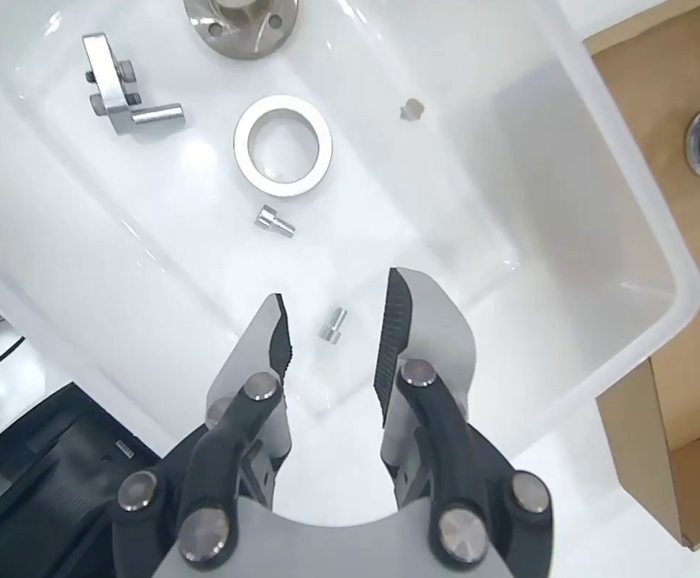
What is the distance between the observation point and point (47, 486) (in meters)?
0.54

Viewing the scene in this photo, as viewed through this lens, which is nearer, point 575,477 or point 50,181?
point 50,181

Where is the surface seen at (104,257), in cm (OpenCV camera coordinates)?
(-14.4, -1.8, 19.8)

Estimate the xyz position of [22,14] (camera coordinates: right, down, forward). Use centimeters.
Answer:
(-17.5, -14.5, 16.0)

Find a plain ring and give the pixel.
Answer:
(284, 147)

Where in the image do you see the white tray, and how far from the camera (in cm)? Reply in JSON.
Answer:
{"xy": [459, 205], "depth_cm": 20.9}

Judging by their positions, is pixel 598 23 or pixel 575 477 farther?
pixel 575 477

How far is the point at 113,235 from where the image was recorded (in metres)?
0.20

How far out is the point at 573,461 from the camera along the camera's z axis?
10.64 inches

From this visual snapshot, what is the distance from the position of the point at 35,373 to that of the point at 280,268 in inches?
19.92

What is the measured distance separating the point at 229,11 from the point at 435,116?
12.0 cm

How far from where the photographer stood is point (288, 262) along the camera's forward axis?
210 mm

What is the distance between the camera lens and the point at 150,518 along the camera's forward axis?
64 mm

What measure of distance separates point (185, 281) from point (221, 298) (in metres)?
0.02

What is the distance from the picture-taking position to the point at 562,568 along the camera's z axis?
30.0 centimetres

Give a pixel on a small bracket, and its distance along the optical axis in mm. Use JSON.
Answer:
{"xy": [115, 91], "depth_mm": 158}

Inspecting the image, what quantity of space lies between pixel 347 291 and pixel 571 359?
12.4cm

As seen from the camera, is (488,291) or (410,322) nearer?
(410,322)

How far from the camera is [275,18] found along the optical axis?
6.49 inches

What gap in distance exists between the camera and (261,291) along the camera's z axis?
0.21 m
